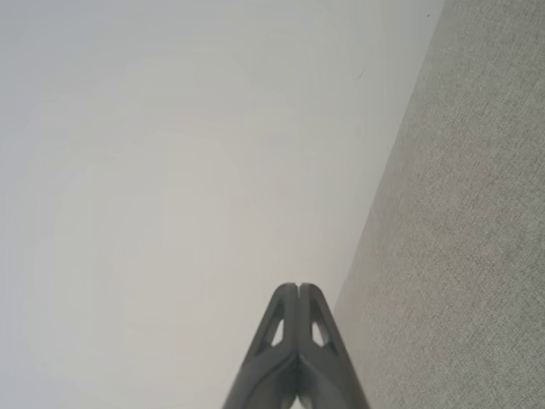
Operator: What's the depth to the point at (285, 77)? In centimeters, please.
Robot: Roughly 50.6 centimeters.
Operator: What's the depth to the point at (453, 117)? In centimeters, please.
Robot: Roughly 26.1 centimeters.
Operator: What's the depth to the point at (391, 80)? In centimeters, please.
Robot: Roughly 51.7 centimeters.
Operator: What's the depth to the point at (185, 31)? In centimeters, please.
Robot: Roughly 47.7 centimeters.
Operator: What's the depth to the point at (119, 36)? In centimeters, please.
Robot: Roughly 47.0 centimeters.
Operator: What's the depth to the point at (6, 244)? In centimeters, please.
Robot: Roughly 55.8 centimeters.
